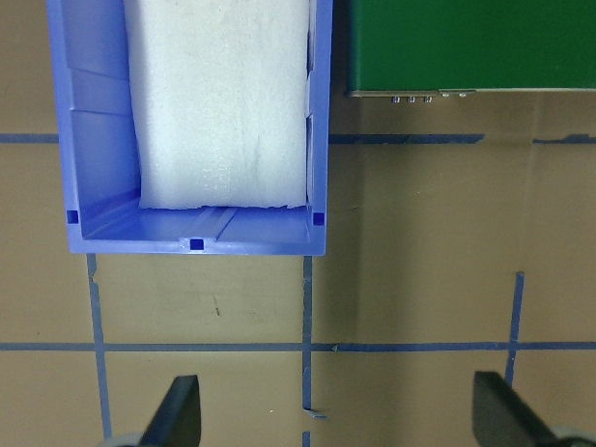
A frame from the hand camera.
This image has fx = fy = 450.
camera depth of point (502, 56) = 0.385 meters
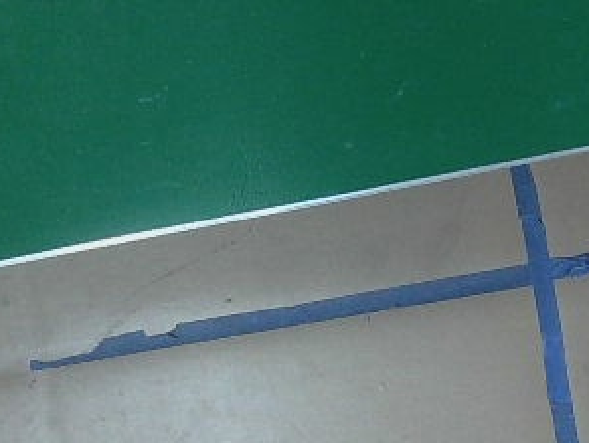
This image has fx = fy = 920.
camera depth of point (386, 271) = 0.427 meters
